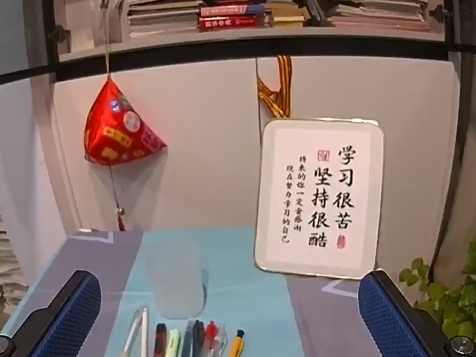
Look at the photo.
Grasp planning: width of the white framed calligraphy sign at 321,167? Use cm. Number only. 18.9
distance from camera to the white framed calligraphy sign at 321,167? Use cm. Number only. 50.8
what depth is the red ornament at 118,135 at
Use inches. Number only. 27.1
